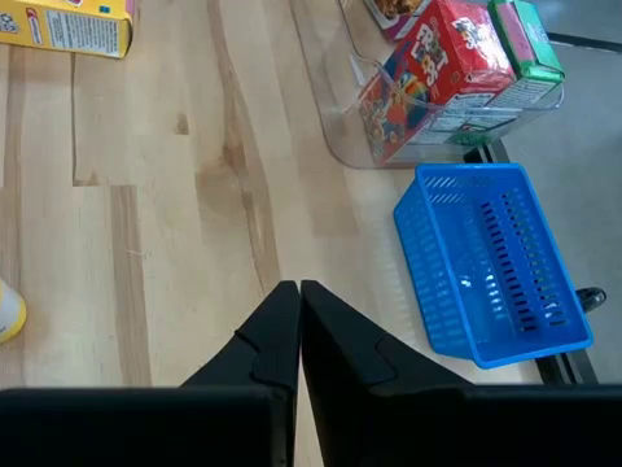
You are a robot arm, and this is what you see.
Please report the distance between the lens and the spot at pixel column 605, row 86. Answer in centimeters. Roughly 229 centimeters.
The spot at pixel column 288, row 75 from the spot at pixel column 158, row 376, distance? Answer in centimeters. Roughly 29 centimeters.
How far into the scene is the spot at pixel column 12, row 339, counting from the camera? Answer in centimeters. Roughly 24 centimeters.
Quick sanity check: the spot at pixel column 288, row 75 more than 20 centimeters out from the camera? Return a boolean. True
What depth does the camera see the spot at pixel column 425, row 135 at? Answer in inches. Roughly 14 inches.
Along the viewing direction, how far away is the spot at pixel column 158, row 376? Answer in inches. Roughly 10 inches.
